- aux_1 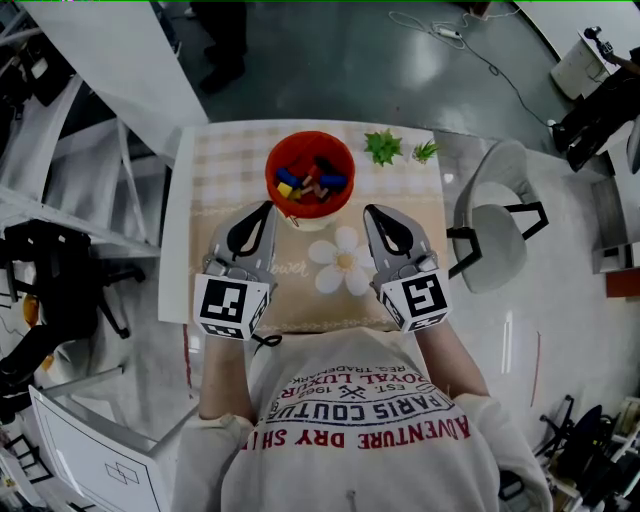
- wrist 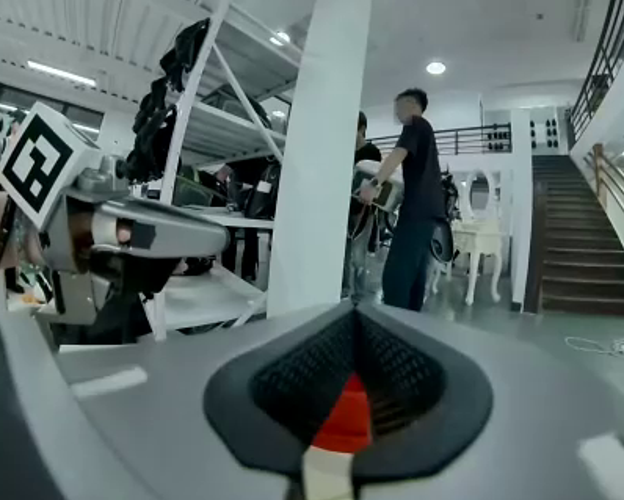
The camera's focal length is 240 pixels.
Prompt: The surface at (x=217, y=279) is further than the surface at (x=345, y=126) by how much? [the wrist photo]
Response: 50.9 cm

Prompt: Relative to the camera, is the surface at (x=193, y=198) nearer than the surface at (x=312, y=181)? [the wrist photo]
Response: no

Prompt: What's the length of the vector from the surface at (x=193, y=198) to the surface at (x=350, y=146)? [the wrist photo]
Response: 91.7 cm

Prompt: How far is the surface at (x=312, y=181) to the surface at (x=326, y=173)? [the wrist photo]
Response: 7.3 cm

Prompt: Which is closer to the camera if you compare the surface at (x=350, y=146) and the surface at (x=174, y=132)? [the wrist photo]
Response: the surface at (x=174, y=132)

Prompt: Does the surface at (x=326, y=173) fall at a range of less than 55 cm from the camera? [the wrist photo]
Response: no

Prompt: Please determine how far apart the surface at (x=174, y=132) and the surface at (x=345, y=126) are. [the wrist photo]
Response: 70.6 cm

